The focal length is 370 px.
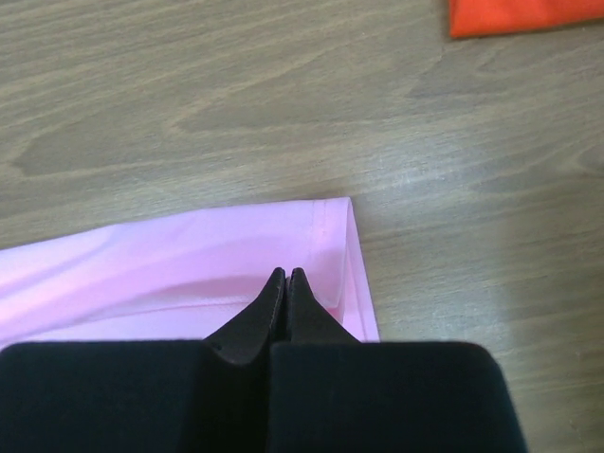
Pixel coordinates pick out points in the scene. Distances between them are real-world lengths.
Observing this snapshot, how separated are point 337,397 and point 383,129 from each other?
194mm

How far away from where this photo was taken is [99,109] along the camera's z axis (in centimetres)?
22.1

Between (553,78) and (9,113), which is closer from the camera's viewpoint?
(553,78)

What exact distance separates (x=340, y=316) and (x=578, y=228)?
0.140m

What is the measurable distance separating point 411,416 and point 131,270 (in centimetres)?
21.6

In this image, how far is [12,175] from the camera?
0.228 metres

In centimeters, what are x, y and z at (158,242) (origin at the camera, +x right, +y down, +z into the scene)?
(-8.4, 0.9, 21.8)

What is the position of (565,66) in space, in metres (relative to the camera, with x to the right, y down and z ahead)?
(0.142, -0.086, 0.197)

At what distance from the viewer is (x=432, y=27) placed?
202 millimetres

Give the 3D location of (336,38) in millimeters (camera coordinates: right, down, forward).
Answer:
(19, -105, 207)

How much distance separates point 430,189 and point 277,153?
0.290ft

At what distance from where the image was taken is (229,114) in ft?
0.704

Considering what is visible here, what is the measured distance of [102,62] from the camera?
0.719 feet

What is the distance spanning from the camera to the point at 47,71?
222mm

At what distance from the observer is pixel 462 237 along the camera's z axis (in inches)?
8.19

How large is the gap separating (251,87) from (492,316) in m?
0.189

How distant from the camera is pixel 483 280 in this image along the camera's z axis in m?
0.208

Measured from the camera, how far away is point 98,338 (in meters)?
0.223

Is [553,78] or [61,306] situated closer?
[553,78]

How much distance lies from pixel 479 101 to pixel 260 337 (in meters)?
0.186
